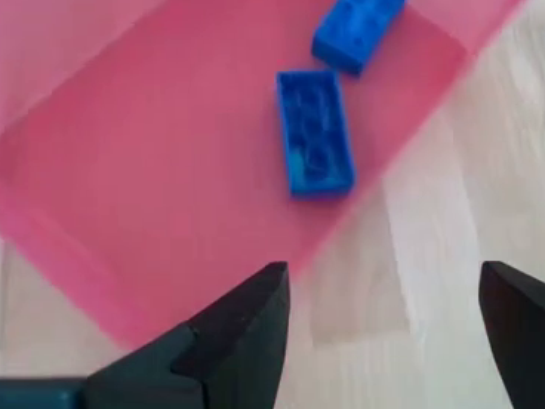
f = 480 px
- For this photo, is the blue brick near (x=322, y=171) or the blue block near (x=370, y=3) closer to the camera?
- the blue brick
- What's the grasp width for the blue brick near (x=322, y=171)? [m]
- 0.032 meters
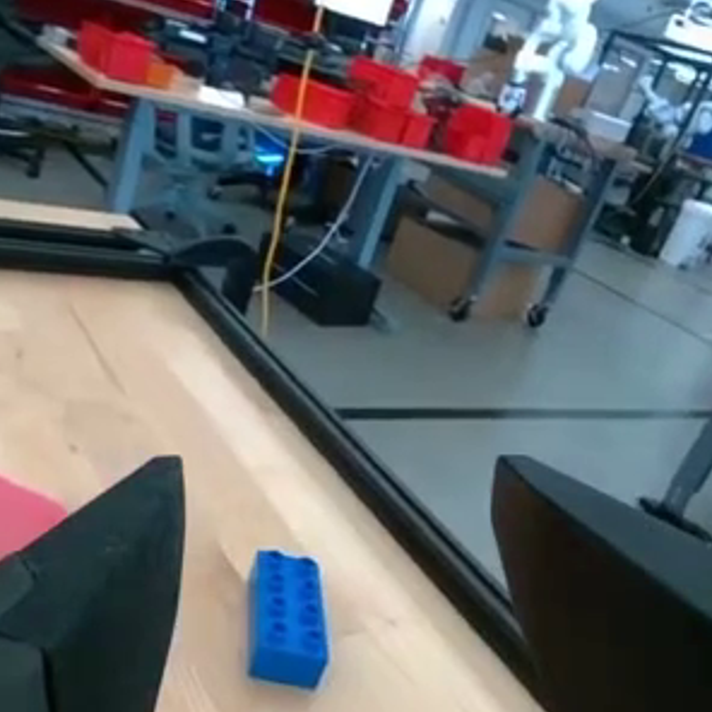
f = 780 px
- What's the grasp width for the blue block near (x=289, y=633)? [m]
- 0.032 meters
